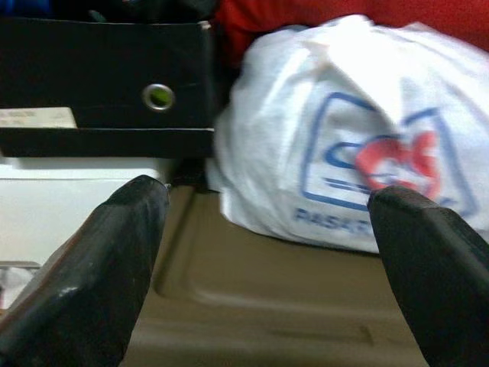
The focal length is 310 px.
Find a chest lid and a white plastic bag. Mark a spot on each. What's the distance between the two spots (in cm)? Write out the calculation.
Chest lid: at (268, 297), depth: about 25.1 cm
White plastic bag: at (359, 146), depth: about 26.0 cm
Difference in the image plane: about 14.6 cm
Depth difference = 26.0 - 25.1 = 0.9 cm
Distance = sqrt(difference in the image plane^2 + depth difference^2) = sqrt(14.6^2 + 0.9^2) = 14.6 cm
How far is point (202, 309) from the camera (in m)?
0.231
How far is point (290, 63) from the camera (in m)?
0.283
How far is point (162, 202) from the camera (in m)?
0.094
